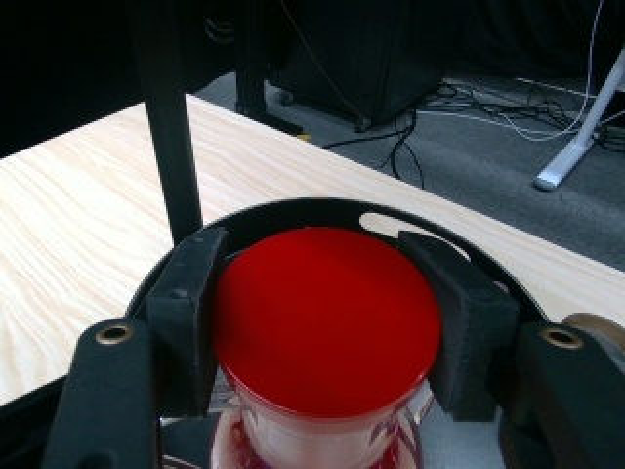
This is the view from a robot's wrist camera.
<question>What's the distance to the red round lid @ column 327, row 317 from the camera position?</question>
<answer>0.079 m.</answer>
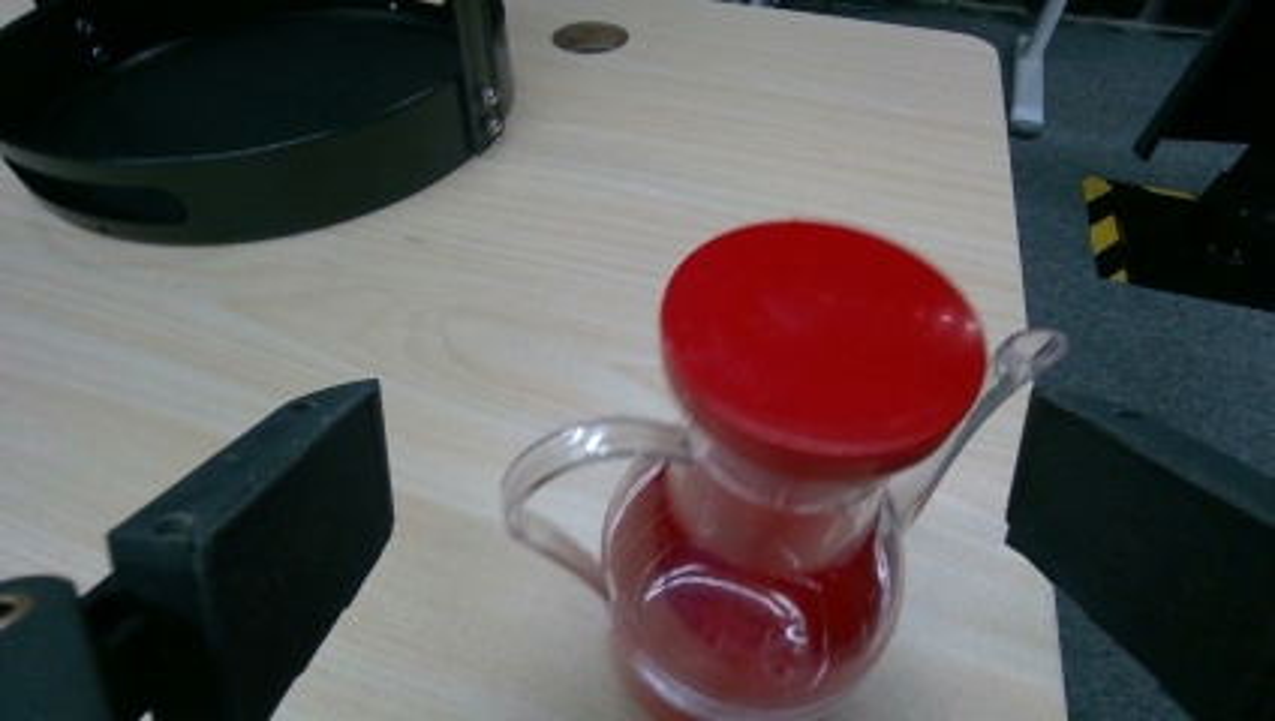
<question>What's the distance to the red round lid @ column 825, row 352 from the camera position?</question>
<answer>0.085 m.</answer>
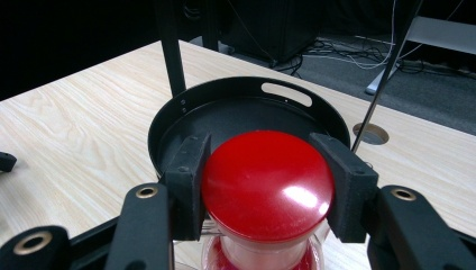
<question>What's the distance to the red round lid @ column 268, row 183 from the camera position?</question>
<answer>0.078 m.</answer>
